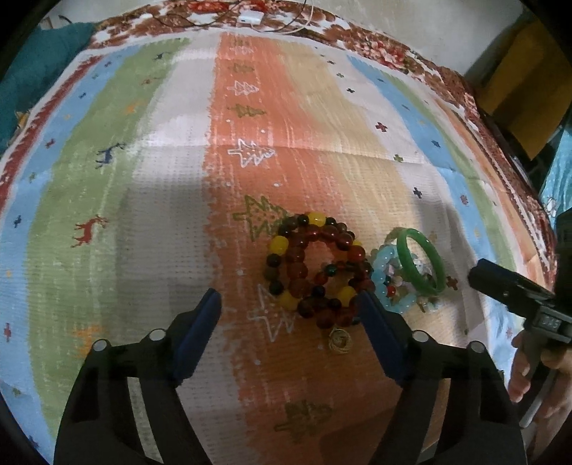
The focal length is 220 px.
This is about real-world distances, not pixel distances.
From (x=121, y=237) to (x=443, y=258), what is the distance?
0.309m

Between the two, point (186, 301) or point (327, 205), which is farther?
point (327, 205)

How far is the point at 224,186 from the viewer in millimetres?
167

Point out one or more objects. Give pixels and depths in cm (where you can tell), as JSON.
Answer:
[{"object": "light blue bracelet", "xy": [382, 283]}, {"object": "green bangle", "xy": [422, 261]}, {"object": "red beads", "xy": [314, 265], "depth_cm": 16.0}, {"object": "small gold ring", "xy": [339, 341]}]

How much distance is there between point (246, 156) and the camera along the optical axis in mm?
186

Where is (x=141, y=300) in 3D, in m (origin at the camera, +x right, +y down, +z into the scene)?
(-0.096, 0.041, 0.114)

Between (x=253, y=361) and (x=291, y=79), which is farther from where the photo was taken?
(x=291, y=79)

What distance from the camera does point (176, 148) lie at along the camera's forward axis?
16.9 centimetres

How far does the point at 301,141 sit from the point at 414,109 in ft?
1.207

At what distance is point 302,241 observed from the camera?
158 millimetres

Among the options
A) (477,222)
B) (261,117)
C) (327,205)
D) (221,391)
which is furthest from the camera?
(477,222)

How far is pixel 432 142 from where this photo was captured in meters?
0.322

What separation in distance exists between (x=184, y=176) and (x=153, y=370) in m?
0.149

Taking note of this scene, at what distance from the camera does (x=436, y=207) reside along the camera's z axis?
0.236 meters

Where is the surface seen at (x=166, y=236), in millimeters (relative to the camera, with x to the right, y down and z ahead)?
(-86, 0, 137)

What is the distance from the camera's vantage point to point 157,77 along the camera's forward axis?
212mm

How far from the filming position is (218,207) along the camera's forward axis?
6.23 inches

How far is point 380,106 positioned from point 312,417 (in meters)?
0.436
